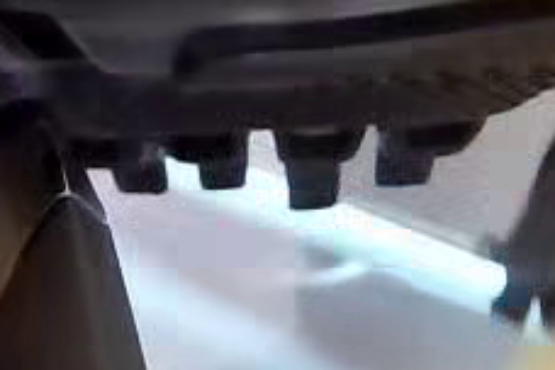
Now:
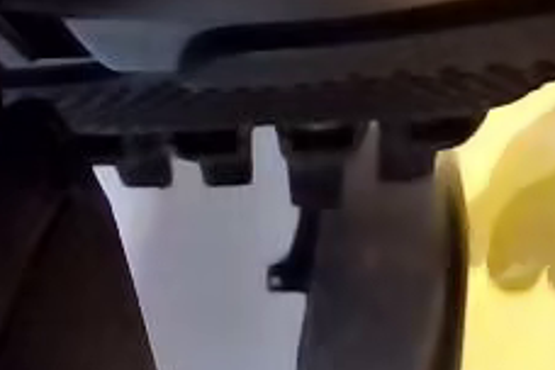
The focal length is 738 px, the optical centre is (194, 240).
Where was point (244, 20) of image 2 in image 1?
on the gripper
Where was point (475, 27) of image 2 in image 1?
on the gripper
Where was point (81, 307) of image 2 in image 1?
on the gripper
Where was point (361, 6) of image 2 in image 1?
on the gripper
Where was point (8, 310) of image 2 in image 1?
on the gripper
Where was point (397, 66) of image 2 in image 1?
on the gripper
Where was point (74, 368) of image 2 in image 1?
on the gripper
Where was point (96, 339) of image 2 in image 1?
on the gripper
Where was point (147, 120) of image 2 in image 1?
on the gripper
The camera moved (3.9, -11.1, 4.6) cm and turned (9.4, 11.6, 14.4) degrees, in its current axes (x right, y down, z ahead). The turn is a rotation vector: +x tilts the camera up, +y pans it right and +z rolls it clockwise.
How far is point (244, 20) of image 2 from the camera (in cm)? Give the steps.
In image 1: it moves with the camera, so can't triangulate
Estimated depth ≈ 6.2 cm
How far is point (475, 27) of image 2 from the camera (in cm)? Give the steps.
In image 1: it moves with the camera, so can't triangulate
Estimated depth ≈ 6.4 cm
